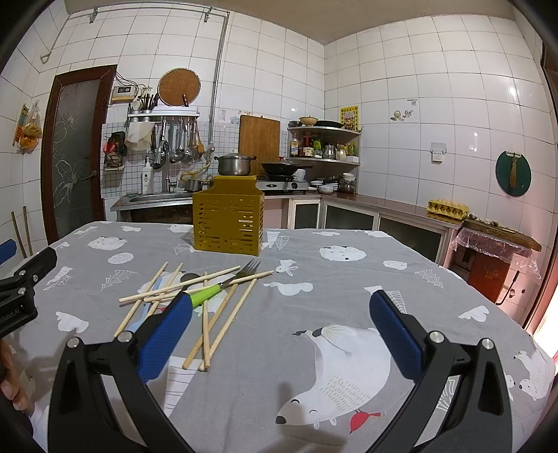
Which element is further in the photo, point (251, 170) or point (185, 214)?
point (251, 170)

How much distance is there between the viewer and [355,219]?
1488 millimetres

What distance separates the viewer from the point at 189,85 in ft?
4.52

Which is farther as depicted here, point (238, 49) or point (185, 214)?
point (238, 49)

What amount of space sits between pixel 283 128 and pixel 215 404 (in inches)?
87.53

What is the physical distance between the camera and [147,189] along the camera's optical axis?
4.549 ft

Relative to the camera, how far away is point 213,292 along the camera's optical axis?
0.29 metres

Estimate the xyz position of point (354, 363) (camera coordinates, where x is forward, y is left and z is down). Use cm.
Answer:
(18.1, -7.8, 14.0)

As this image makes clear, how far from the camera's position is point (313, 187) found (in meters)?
1.96

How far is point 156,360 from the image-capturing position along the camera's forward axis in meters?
0.06

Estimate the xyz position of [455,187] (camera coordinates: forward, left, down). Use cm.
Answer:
(124.6, -137.7, -32.3)

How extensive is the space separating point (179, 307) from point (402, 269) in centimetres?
43.7

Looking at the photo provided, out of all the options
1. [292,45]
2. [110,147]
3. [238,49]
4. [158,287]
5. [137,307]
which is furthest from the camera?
[292,45]

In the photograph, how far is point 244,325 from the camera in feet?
0.79

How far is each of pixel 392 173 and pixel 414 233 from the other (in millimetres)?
806

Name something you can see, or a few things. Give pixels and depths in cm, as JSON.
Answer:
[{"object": "loose wooden chopsticks", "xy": [229, 322], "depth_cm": 23.9}, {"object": "perforated yellow metal holder", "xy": [227, 223], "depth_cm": 44.7}]

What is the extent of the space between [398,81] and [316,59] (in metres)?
1.12

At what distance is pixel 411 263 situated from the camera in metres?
0.43
